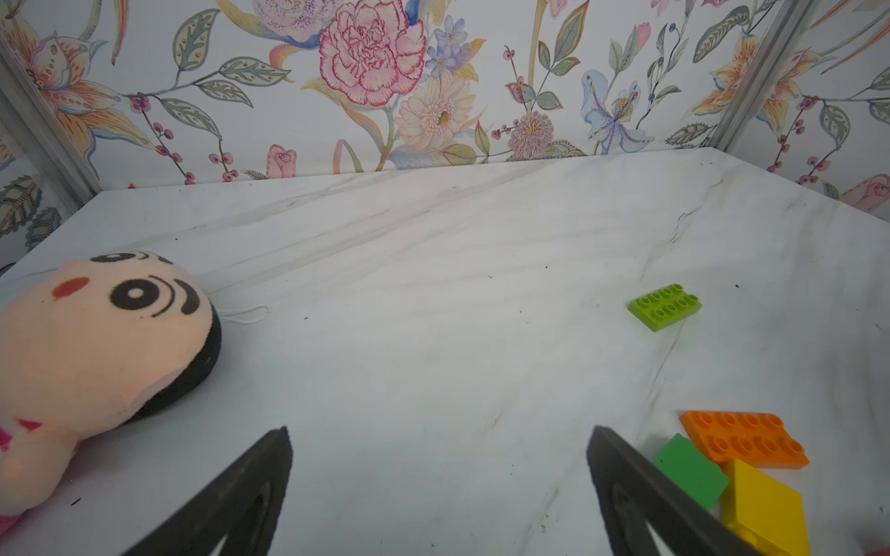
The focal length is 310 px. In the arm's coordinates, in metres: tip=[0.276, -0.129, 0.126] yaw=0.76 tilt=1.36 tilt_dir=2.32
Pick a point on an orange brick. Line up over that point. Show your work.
Orange brick: pixel (749, 437)
Where the gripper would land: (431, 551)
Error right in the picture ≈ 0.214 m
Error up in the picture ≈ 0.055 m
Picture right, in the arm's axes = (cos(yaw), sin(yaw)) = (cos(0.76), sin(0.76)) = (0.725, 0.689)
Picture up, in the arm's axes = (-sin(yaw), cos(yaw)) = (-0.689, 0.725)
Move = error right × picture right + error up × picture up = 0.214 × (0.725, 0.689) + 0.055 × (-0.689, 0.725) = (0.117, 0.187) m
Target = tip + move = (0.276, -0.129) + (0.117, 0.187) = (0.393, 0.058) m
Length of the move = √(0.117² + 0.187²) = 0.221 m
Lined up already (within 0.02 m)? 0.221 ≥ 0.02, so no
